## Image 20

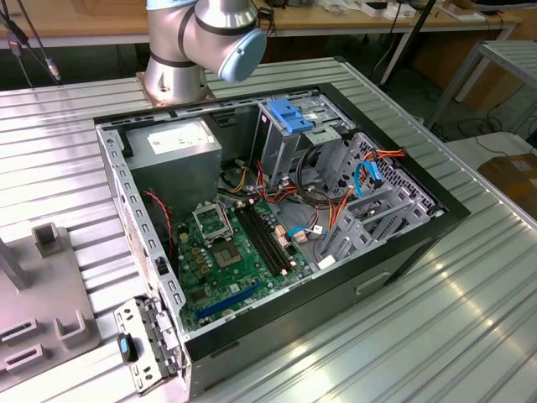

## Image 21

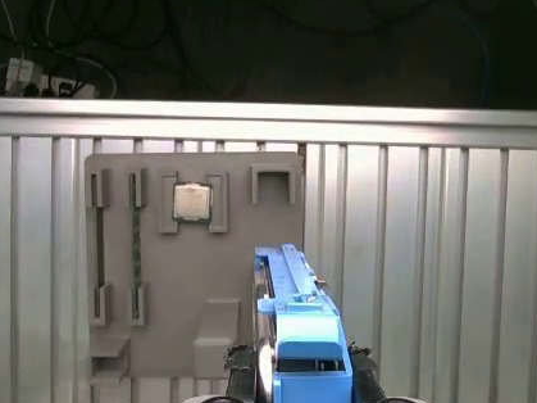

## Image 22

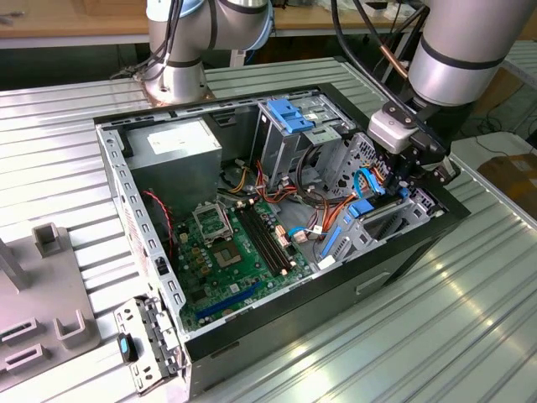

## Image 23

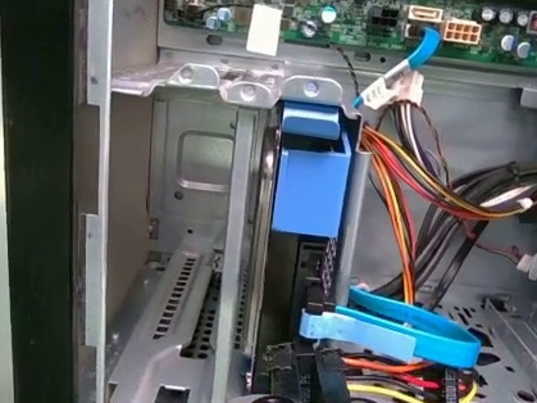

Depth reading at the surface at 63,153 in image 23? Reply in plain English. I'd estimate 0.138 m.
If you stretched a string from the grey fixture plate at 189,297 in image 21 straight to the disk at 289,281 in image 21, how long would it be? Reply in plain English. Close to 0.321 m.
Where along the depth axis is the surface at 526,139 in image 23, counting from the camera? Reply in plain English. Roughly 0.304 m from the viewpoint.
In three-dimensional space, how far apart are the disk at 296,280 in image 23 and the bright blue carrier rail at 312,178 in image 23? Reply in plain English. Roughly 0.036 m.
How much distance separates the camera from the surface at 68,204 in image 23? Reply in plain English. 0.142 m, roughly.
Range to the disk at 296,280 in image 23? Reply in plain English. Depth: 0.170 m.
